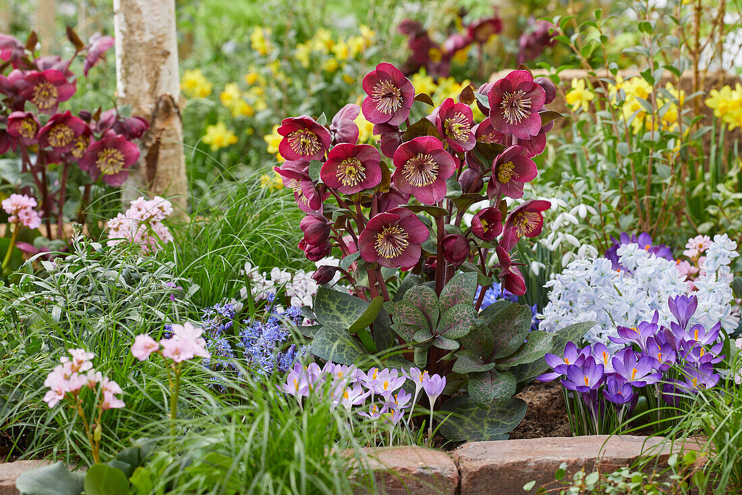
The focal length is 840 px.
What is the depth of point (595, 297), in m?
0.924
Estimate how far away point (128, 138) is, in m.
1.211
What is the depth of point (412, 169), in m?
0.795
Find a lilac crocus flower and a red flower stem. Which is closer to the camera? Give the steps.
Lilac crocus flower: pixel (635, 368), depth ≈ 82.0 cm
Red flower stem: pixel (44, 194), depth ≈ 119.7 cm
Compare the depths: 82.0 < 119.7
Closer to the camera: lilac crocus flower
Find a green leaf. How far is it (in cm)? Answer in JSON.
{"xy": [480, 419], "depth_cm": 84.3}
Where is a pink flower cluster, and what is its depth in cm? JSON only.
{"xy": [80, 379], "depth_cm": 69.9}
